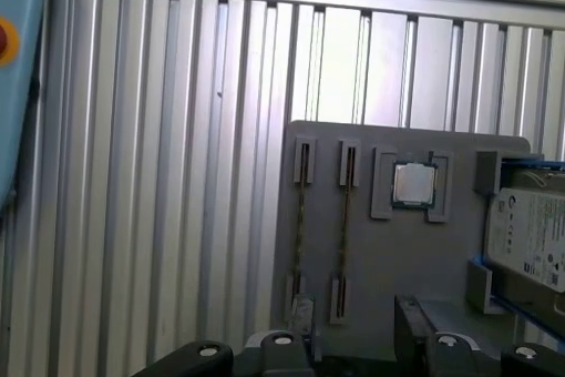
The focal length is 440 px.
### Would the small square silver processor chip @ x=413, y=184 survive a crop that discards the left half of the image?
yes

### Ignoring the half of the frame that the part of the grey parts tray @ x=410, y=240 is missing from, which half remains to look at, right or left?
right

